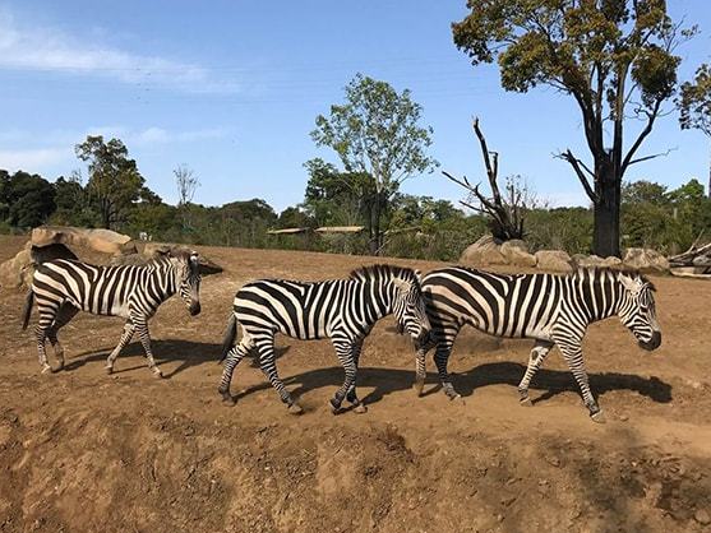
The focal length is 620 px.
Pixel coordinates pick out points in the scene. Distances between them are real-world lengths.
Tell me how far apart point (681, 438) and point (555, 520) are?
1.79 m

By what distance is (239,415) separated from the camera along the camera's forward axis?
6.57 meters

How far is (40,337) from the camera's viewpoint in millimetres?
8316

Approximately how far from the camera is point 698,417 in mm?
6435

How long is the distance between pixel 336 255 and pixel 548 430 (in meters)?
11.8

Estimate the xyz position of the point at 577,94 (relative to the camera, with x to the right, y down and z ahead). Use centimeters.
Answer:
(705, -544, 1961)

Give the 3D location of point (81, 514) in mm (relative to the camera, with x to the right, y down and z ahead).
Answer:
(-2569, 2326, 5783)

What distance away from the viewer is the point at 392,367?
8.82m

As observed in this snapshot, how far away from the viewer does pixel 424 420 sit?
247 inches

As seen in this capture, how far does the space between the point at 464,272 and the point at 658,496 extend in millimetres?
3180

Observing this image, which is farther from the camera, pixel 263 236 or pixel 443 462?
pixel 263 236

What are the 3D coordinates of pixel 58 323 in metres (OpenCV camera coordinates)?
(-4.13, 0.79, 8.64)

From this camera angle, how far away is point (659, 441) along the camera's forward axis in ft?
18.6

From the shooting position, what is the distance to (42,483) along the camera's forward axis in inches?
238

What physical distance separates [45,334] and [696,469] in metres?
7.78

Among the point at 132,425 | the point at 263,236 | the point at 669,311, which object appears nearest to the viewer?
the point at 132,425

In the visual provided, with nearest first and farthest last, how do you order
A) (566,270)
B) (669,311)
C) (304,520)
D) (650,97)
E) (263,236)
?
(304,520)
(669,311)
(566,270)
(650,97)
(263,236)

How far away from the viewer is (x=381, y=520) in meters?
5.22

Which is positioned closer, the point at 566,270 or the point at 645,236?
the point at 566,270

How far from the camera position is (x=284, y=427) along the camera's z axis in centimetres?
624

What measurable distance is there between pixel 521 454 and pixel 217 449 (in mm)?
2887

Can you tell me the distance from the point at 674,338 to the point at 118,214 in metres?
34.6

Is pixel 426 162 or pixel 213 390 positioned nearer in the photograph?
pixel 213 390
